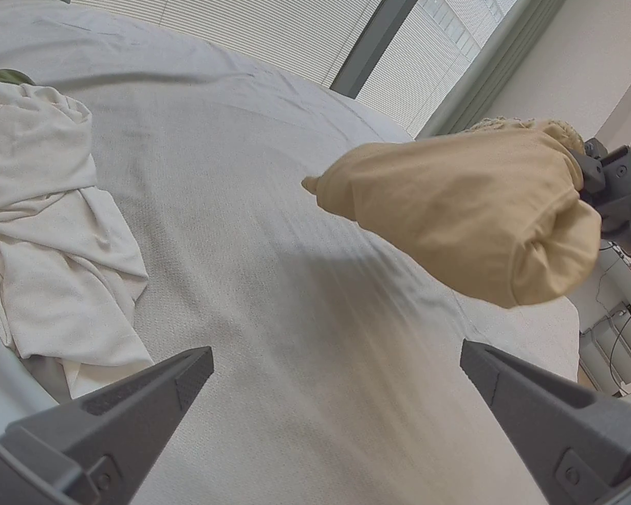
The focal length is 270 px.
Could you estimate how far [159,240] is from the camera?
0.211 metres

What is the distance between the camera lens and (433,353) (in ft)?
0.945

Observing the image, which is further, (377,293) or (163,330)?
(377,293)

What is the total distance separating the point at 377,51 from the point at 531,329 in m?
1.370

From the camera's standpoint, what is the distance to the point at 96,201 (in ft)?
0.551

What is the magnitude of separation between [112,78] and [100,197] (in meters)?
0.296

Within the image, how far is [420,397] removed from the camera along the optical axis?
0.237 meters

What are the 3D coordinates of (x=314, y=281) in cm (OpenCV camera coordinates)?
(-0.1, 3.0, 27.7)

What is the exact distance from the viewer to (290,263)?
0.276 meters

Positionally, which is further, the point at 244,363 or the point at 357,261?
the point at 357,261

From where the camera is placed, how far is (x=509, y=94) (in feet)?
4.700

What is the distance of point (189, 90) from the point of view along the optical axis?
40.9 centimetres

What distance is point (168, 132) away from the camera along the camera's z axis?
1.007ft

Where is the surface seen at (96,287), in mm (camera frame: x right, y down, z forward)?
(-136, 25, 140)

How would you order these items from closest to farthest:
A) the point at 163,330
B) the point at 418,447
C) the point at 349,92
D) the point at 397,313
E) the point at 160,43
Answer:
the point at 163,330
the point at 418,447
the point at 397,313
the point at 160,43
the point at 349,92

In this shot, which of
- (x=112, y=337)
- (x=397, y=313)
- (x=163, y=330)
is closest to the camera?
(x=112, y=337)

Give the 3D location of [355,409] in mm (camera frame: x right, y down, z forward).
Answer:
(31, 129, 202)

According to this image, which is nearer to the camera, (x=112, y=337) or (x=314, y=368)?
(x=112, y=337)

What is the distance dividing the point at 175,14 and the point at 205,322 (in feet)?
3.988

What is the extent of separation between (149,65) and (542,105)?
220.2cm

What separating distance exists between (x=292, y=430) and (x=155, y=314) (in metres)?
0.125

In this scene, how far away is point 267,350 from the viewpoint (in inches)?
7.98

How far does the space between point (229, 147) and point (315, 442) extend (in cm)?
36.1
